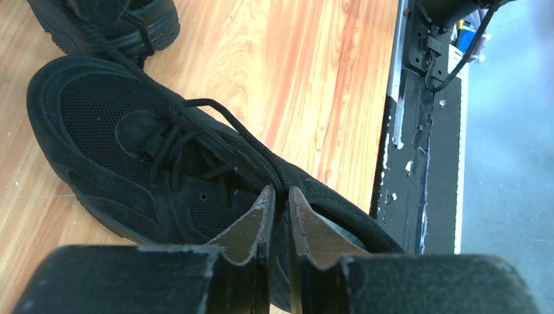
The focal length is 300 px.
<question>Find the distance between the spot at (x=144, y=169) and the camera. No need to be exact.</question>
<answer>17 cm.</answer>
<question>What's the z-distance of the spot at (x=45, y=30) from the camera? No need to be exact.</question>
<answer>22 cm.</answer>
<question>Check whether the distance from the camera to the spot at (x=447, y=185) is below 76 cm.</question>
<answer>Yes.</answer>
<question>Would you say the spot at (x=196, y=136) sits under 24 cm away from the camera?</question>
<answer>Yes.</answer>
